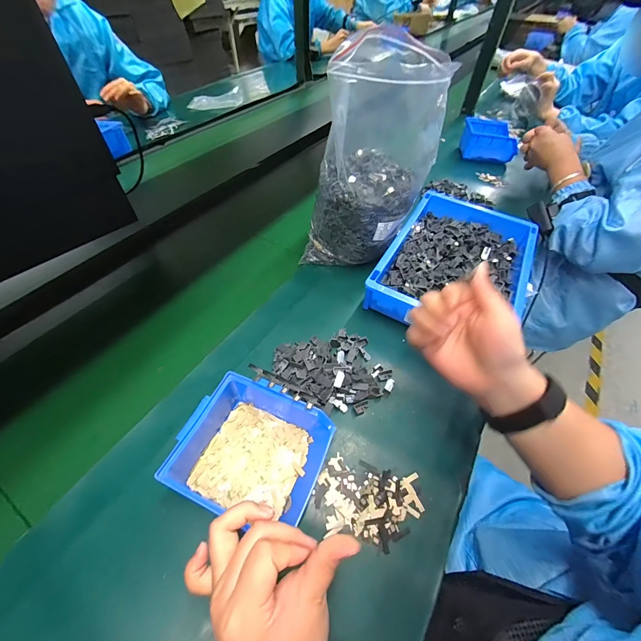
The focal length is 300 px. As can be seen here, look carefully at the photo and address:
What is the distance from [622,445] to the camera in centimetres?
26.2

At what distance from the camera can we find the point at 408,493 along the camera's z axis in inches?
12.87

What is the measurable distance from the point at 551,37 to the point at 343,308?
246.1 centimetres

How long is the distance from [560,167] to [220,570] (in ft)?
2.840

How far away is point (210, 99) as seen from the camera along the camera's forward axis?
1.151 metres

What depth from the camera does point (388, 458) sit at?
1.151ft

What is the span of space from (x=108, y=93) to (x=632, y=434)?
4.457 feet

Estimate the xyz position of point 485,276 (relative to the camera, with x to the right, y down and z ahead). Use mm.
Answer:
(150, -40, 271)

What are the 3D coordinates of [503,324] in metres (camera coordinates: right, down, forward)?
(0.162, 0.004, 0.264)

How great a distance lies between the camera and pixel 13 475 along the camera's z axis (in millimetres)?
330

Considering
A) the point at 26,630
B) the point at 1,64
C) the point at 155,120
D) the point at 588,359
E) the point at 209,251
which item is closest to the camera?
the point at 26,630

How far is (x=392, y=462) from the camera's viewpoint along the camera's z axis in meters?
0.348

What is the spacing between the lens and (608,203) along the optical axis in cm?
51.9

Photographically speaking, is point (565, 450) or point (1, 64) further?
point (1, 64)

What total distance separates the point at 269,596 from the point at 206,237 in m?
0.662

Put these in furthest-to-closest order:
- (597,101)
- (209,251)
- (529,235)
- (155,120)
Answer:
1. (597,101)
2. (155,120)
3. (209,251)
4. (529,235)

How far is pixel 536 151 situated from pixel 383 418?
694 millimetres

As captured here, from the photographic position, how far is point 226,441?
342 millimetres

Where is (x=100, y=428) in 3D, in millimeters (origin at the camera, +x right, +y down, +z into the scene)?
(-276, 135, 375)

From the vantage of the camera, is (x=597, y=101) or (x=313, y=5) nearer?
(x=597, y=101)

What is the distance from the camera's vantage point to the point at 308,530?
30.0 centimetres

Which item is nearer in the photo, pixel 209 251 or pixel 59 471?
pixel 59 471

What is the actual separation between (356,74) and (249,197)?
44.8 cm
